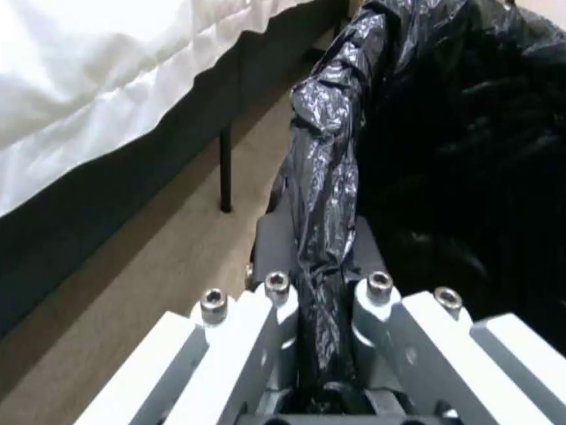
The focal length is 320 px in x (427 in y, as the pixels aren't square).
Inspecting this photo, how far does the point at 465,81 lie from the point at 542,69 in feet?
0.12

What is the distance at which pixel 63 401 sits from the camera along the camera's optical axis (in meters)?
0.45

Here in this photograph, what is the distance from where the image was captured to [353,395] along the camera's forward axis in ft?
0.28

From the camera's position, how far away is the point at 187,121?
48.7cm

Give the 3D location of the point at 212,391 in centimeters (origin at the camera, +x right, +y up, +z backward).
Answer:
(-1.4, -2.7, -6.3)

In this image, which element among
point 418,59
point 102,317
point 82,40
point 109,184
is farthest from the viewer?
point 102,317

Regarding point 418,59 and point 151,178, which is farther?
point 151,178

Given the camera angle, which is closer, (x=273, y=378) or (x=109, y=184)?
(x=273, y=378)

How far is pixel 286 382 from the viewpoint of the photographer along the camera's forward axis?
93 mm

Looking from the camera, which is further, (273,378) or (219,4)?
(219,4)

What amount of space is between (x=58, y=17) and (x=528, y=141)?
0.30 metres

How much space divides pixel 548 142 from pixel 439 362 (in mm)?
175

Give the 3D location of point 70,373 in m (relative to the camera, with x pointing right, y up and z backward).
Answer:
(-0.330, -0.187, -0.480)

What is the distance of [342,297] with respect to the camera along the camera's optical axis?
0.09 metres

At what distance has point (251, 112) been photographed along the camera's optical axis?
109.8 cm

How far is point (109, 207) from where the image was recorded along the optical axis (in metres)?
0.38

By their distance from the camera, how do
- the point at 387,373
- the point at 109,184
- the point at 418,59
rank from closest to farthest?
the point at 387,373 → the point at 418,59 → the point at 109,184

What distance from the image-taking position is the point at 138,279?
60.7 cm

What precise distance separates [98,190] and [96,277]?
0.976ft

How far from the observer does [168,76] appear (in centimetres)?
31.7

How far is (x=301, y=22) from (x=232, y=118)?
1.164 ft

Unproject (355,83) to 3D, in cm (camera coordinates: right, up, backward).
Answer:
(3.0, 4.0, -13.0)

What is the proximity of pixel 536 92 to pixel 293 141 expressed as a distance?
0.15m
